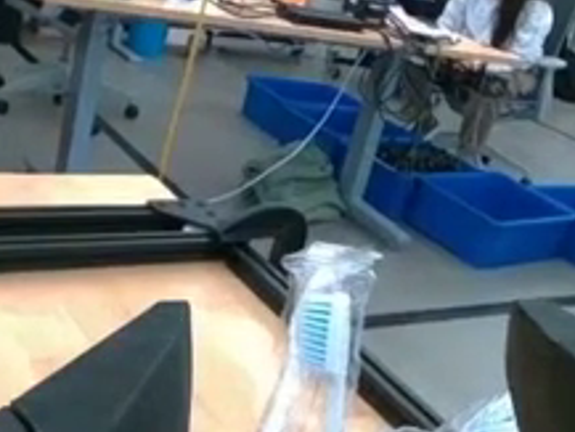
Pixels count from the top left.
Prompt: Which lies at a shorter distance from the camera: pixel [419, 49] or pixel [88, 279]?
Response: Pixel [88, 279].

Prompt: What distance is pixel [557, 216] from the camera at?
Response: 3.28 metres.

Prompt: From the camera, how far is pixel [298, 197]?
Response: 3.14 metres.

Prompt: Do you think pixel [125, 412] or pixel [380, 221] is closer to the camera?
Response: Pixel [125, 412].

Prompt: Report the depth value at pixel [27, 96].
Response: 3.52 metres.

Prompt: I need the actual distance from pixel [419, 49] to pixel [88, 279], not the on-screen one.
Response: 2.31 metres.

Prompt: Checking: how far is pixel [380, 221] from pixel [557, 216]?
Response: 0.69 metres.

